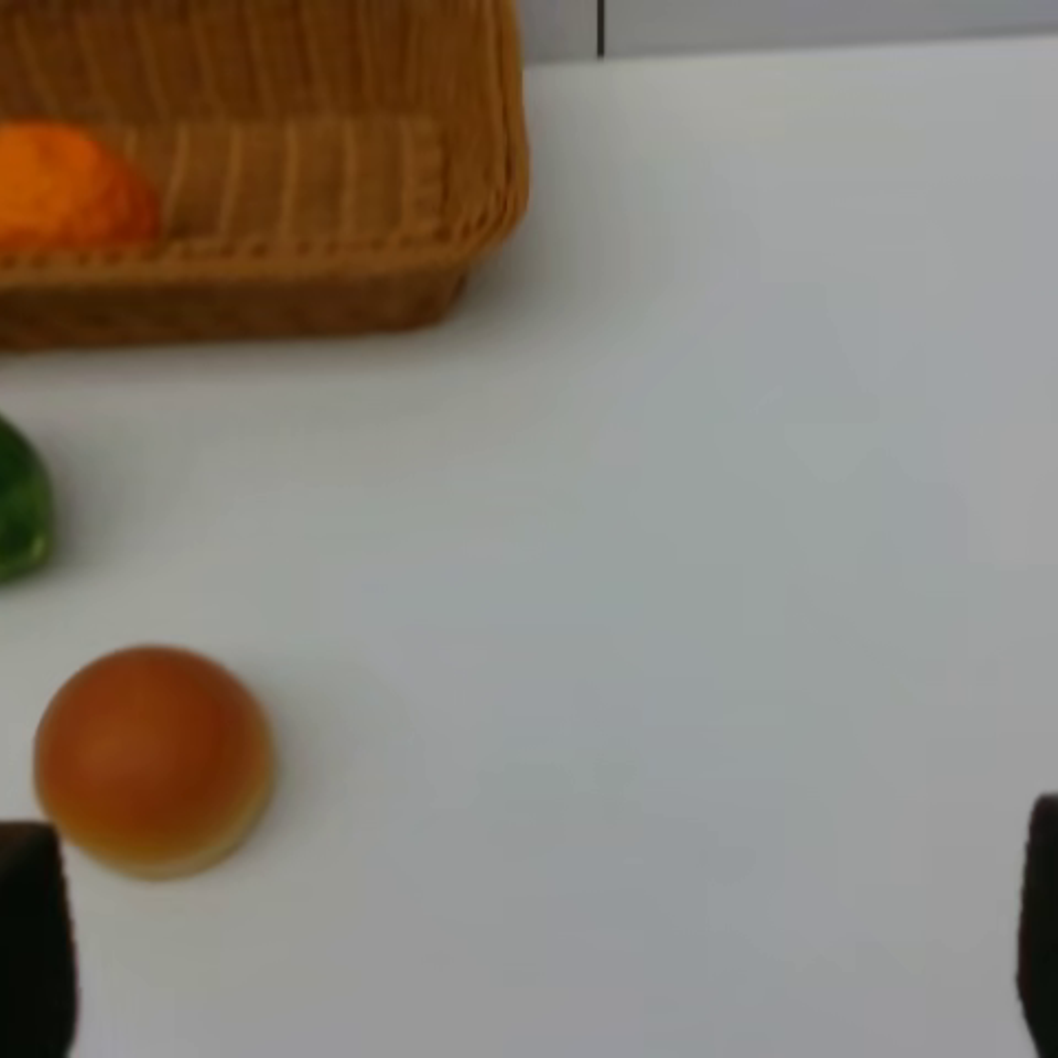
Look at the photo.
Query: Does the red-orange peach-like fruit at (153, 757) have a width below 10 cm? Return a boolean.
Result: true
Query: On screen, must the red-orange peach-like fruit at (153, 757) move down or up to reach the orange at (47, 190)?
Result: up
